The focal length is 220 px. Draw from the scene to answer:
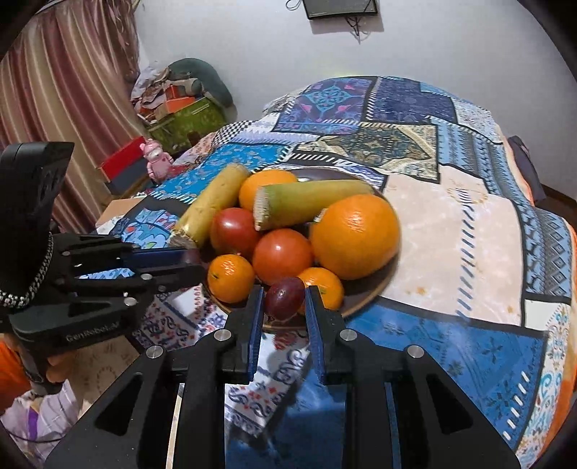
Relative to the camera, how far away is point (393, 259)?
16.0 centimetres

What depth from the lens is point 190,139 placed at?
42.62 inches

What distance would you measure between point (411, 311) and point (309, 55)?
1.446 metres

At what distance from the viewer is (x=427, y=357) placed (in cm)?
5.9

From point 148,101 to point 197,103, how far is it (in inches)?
17.05

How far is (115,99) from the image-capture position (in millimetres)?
1068

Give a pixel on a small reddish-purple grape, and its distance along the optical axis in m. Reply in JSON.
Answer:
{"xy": [285, 298], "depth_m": 0.108}

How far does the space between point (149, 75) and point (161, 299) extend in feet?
6.765

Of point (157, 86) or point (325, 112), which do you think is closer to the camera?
point (325, 112)

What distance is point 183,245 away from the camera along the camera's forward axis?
0.189 metres

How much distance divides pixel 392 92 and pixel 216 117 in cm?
141.9

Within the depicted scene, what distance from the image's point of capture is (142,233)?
0.279 m

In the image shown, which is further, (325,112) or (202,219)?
(325,112)

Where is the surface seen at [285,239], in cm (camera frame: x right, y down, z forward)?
(0.3, 0.0, 16.1)

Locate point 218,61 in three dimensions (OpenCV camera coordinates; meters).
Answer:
(-0.459, -1.290, 1.186)

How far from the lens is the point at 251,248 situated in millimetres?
181

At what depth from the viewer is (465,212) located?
0.162 m

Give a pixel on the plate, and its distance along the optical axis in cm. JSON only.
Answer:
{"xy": [364, 289], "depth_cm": 15.5}

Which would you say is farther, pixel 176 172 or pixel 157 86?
pixel 157 86
